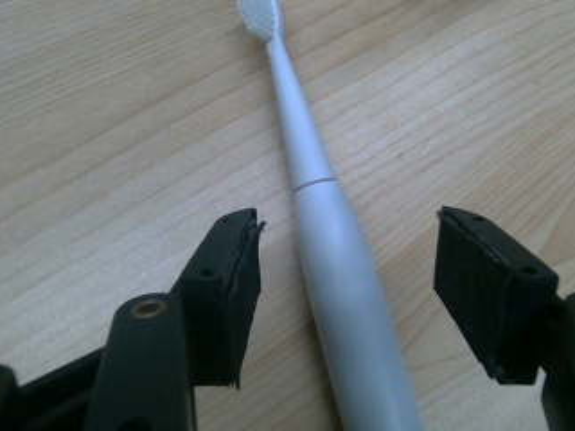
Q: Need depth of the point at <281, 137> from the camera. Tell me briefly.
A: Depth: 15.2 centimetres.
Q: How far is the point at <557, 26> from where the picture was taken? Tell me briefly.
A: Somewhere near 16.4 centimetres.
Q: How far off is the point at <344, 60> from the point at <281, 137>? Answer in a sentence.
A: It's about 4.2 centimetres.
